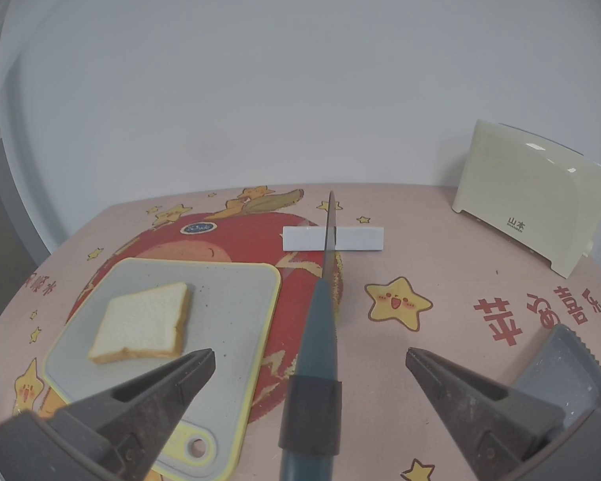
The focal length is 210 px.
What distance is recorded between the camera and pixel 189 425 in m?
0.095

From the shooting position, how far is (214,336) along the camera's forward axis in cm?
15.5

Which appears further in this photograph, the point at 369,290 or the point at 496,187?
the point at 496,187

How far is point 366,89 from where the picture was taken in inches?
12.56

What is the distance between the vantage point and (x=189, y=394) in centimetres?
7.0

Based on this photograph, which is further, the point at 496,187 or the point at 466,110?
the point at 466,110

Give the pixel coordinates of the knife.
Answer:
(321, 320)

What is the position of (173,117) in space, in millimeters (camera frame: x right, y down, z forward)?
(-278, -269, 368)

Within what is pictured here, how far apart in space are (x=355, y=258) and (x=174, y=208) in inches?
15.16

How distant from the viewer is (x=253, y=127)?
37.8cm

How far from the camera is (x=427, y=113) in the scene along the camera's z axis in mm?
323

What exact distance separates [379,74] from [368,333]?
41.7 centimetres

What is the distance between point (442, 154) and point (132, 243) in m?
0.623

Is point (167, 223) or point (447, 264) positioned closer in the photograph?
point (447, 264)

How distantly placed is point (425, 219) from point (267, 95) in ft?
1.167

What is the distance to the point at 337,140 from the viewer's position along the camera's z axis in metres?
0.380

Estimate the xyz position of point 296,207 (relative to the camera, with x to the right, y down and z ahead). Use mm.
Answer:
(-7, -55, 343)

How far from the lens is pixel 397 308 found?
0.541 ft
